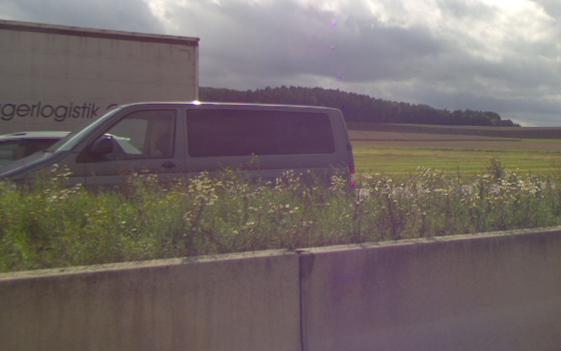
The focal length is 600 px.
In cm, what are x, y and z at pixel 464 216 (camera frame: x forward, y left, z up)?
(429, -135, -29)

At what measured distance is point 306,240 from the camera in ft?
11.8

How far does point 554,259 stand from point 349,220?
1.61 meters

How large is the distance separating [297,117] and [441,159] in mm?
2419

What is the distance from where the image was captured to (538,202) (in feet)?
16.0

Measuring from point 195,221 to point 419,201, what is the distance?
2091 mm

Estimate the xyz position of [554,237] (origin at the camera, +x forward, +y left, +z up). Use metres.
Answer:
(4.10, -1.95, -0.43)

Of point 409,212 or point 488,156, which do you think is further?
point 488,156

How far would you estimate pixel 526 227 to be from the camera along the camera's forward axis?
13.7ft

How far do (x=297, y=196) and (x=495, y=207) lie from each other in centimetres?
162

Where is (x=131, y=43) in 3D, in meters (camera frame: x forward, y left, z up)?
(14.08, 3.41, 2.93)

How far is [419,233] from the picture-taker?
3902 mm

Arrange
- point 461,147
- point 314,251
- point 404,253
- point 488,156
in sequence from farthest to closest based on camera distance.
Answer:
1. point 461,147
2. point 488,156
3. point 404,253
4. point 314,251

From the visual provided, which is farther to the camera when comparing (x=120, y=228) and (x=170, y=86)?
(x=170, y=86)

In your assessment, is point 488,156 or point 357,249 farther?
point 488,156

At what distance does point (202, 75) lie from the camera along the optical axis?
581 inches

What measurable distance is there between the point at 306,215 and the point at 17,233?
1.69m

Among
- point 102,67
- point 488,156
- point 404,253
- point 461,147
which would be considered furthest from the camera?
point 102,67

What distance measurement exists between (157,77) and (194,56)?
104cm

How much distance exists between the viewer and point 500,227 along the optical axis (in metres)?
4.29

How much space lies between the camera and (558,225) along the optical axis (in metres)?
4.23

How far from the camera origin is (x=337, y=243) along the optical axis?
11.6 ft

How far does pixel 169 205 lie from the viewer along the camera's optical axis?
12.0 ft
